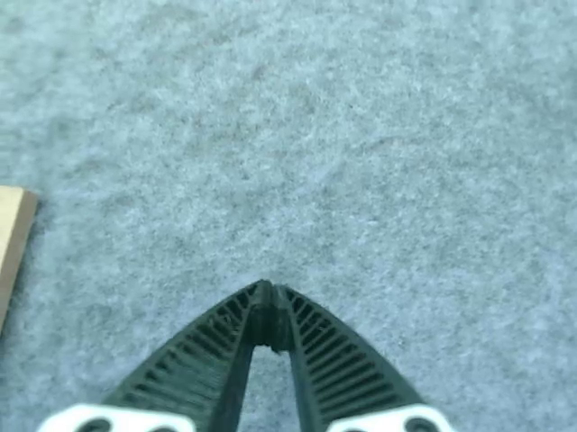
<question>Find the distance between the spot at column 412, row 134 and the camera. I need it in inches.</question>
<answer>About 6.1 inches from the camera.</answer>
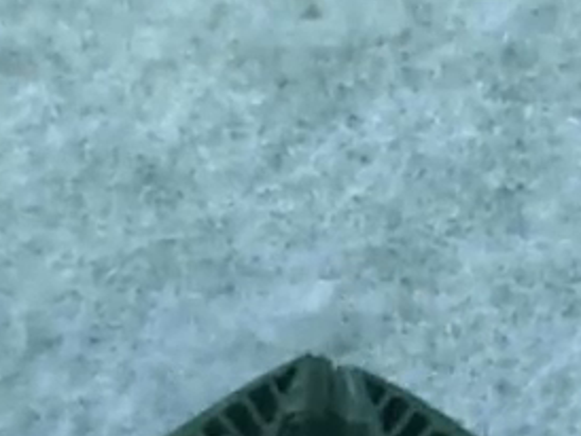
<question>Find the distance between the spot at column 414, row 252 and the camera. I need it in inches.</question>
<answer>About 5.4 inches from the camera.</answer>
